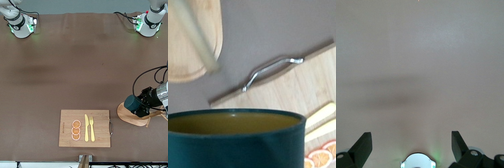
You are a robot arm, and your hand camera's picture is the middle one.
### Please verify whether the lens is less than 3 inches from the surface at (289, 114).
no

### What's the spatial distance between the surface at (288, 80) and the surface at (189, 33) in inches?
7.0 inches

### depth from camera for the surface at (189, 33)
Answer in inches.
15.2 inches

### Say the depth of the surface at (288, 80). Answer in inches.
17.6 inches

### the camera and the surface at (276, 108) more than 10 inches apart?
yes

